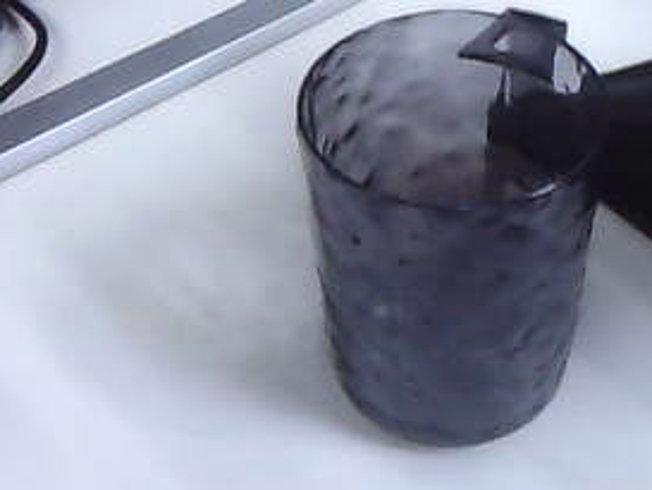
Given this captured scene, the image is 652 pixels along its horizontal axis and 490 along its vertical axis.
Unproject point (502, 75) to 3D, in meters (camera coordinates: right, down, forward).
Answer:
(0.045, -0.043, 0.273)

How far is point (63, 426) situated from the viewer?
0.318 metres

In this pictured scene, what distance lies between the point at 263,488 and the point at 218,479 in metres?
0.013

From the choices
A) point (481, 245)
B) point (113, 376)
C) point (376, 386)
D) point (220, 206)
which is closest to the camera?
point (481, 245)

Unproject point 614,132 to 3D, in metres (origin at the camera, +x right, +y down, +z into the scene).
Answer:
(0.079, -0.031, 0.291)

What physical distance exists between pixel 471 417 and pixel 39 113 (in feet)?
0.604

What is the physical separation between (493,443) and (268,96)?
0.513 ft

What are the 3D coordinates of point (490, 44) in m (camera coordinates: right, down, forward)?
(0.042, -0.052, 0.273)

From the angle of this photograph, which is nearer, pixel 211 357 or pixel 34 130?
pixel 211 357

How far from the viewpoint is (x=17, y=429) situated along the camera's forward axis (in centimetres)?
31.8

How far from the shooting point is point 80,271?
0.351 m

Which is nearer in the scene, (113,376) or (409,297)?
(409,297)

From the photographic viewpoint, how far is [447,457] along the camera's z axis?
1.029 ft

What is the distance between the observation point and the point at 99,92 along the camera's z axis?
0.388 m

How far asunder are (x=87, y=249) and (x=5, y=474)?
0.253 ft

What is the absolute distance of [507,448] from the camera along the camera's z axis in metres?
0.315

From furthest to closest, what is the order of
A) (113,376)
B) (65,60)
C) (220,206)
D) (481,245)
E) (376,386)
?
(65,60)
(220,206)
(113,376)
(376,386)
(481,245)

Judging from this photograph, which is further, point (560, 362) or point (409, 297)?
point (560, 362)

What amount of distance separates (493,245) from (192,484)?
0.118 m

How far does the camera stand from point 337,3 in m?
0.429

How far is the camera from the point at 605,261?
0.358m

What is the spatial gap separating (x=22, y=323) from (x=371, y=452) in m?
0.111

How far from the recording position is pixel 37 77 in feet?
1.294
